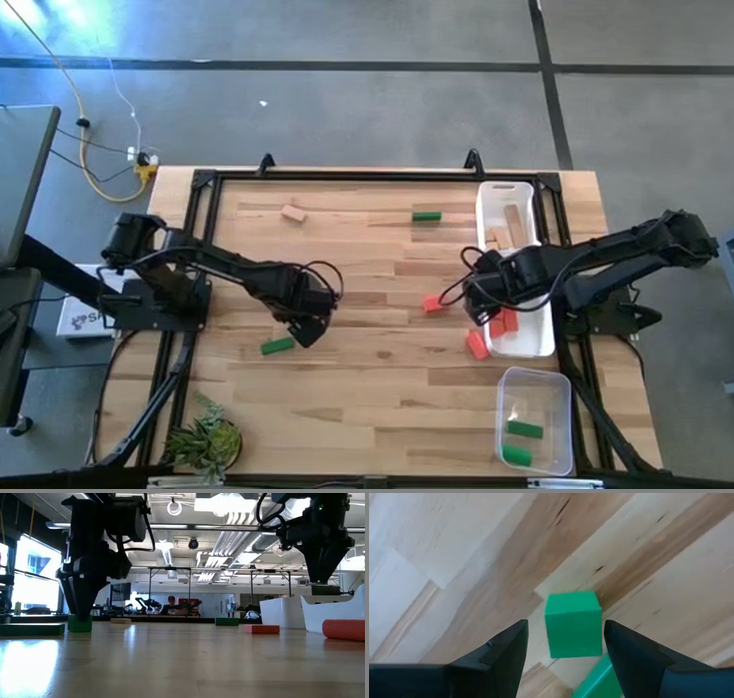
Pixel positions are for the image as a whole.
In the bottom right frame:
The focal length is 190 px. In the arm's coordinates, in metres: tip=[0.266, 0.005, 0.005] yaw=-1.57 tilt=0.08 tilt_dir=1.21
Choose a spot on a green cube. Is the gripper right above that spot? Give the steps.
Green cube: pixel (572, 625)
Where the gripper would land: (569, 629)
Gap right in the picture ≈ 0.002 m
Gap up in the picture ≈ 0.005 m
Picture right, in the arm's axes = (cos(yaw), sin(yaw)) = (cos(-1.57), sin(-1.57)) = (0.001, -1.000)
Picture up, in the arm's axes = (-sin(yaw), cos(yaw)) = (1.000, 0.001)
Move = gap right · picture right + gap up · picture up = 0.002 · (0.001, -1.000) + 0.005 · (1.000, 0.001) = (0.005, -0.002) m
New position = tip + move = (0.266, 0.005) + (0.005, -0.002) = (0.271, 0.003) m
Length of the move = √(0.005² + (-0.002)²) = 0.005 m
Lined up (within 0.02 m)? 0.005 < 0.02, so yes
